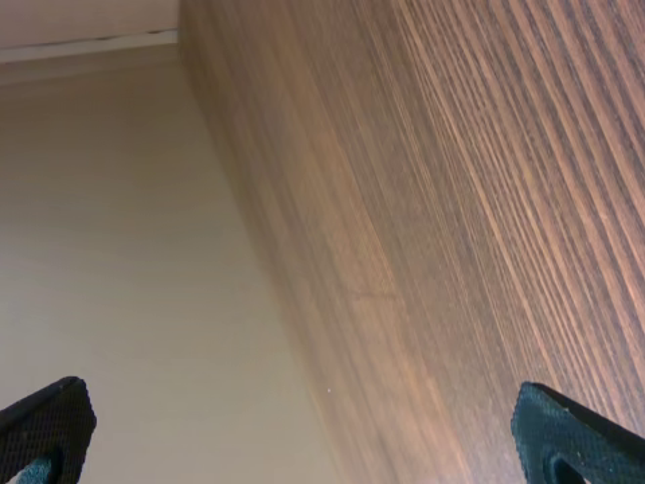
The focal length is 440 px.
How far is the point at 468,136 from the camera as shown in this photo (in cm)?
23.9

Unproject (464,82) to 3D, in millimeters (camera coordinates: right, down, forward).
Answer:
(73, -83, 228)

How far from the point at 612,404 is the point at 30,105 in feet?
2.46

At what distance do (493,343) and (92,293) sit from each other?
54.2cm

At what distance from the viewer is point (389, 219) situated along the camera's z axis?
0.33 m

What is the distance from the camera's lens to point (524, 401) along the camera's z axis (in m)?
0.09

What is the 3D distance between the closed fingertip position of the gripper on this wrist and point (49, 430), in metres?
0.05

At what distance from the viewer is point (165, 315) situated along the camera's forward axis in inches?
24.86

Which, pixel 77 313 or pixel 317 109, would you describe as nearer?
pixel 317 109

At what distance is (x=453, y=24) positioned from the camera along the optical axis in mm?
222

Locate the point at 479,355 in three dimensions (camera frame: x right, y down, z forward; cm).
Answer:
(10.3, 7.5, 29.2)

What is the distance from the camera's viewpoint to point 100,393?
0.58 metres

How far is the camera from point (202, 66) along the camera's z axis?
63.3cm

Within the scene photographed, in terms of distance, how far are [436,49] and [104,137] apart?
1.867 feet

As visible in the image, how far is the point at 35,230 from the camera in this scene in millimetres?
589

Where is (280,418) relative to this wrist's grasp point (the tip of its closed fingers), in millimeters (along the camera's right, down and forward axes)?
(-61, 237, 571)

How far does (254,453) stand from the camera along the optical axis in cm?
64.3

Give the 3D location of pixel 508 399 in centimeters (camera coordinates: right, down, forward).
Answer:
(11.7, 10.0, 28.0)

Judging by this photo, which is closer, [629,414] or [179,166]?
[629,414]

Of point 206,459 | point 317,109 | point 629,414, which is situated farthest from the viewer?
point 206,459

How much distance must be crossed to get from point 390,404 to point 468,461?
0.10 m

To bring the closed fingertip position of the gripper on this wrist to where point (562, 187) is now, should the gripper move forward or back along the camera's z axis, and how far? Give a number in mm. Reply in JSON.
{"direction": "forward", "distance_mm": 106}

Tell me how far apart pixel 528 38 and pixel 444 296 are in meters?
0.17

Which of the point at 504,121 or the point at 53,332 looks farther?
the point at 53,332

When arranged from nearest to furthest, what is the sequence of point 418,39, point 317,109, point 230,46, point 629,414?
point 629,414 < point 418,39 < point 317,109 < point 230,46

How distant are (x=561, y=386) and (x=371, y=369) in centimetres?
23.2

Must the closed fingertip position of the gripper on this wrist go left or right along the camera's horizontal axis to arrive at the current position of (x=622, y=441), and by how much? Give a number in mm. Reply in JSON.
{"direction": "right", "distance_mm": 51}
